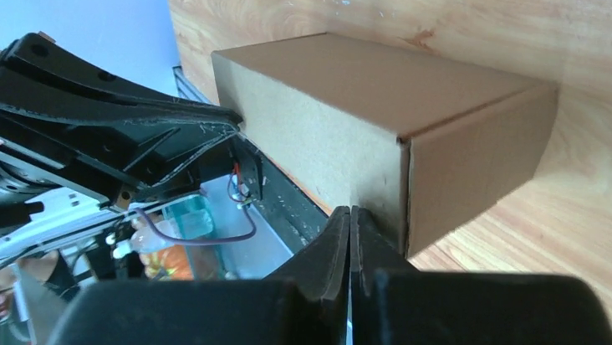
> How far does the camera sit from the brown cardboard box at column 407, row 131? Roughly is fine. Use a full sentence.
The brown cardboard box at column 407, row 131 is at a depth of 11 cm.
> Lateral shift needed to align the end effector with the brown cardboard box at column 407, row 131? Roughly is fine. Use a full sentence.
The left-right offset of the brown cardboard box at column 407, row 131 with respect to the end effector is 2 cm to the right.
